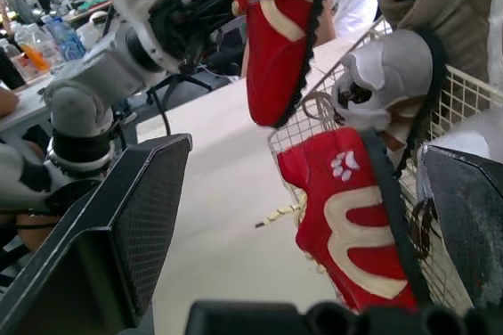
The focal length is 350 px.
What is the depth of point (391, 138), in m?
0.291
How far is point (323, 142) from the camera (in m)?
0.216
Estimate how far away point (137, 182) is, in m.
0.067
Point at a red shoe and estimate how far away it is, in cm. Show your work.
Position in the image: (344, 232)
Opposite edges: (297, 244), (386, 214)
Apparent size = √((386 − 297)² + (244 − 214)²) = 94 px
Physical size ≈ 5.8 cm
Distance = focal length × physical size ÷ apparent size = 350 × 5.8 ÷ 94 = 21.6 cm
